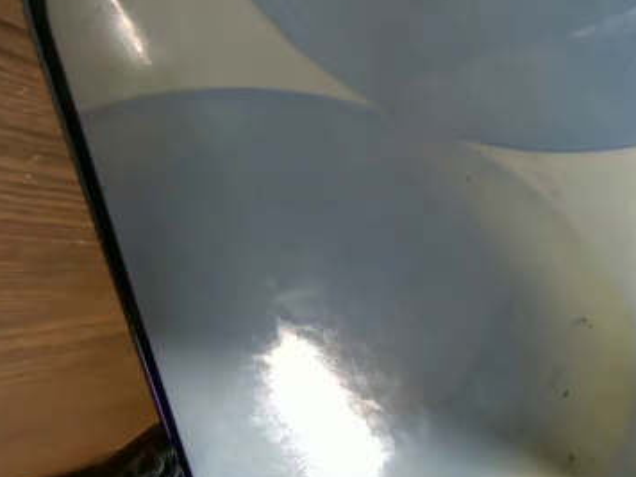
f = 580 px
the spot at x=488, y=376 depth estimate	74mm
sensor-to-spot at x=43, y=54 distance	61mm
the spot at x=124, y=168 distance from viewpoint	66mm
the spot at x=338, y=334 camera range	74mm
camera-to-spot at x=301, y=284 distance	71mm
